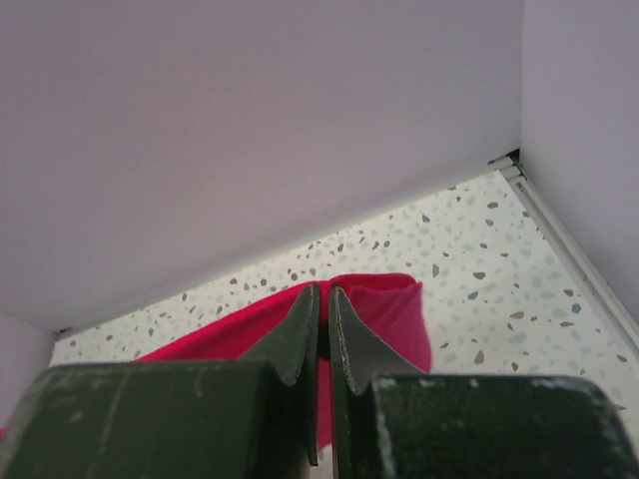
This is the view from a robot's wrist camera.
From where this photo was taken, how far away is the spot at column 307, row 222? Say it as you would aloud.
eight hundred thirty-five millimetres

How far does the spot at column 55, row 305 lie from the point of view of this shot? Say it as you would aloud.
nine hundred fourteen millimetres

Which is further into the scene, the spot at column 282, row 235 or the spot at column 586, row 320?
the spot at column 282, row 235

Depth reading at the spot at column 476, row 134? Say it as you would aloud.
seven hundred twenty-eight millimetres

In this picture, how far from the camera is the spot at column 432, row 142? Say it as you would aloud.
seven hundred twenty-five millimetres

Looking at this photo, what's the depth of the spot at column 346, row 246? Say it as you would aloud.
seven hundred ninety-three millimetres

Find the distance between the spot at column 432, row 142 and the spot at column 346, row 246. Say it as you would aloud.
two hundred fifty-eight millimetres

